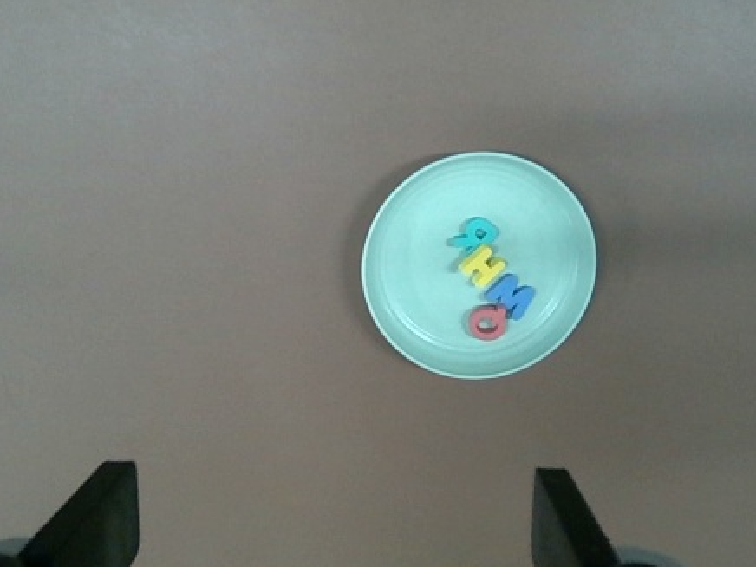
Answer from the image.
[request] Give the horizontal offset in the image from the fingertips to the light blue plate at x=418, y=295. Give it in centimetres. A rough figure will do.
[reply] 4 to the right
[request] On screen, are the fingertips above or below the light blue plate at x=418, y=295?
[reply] below
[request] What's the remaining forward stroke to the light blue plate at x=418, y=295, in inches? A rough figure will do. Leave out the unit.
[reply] 17
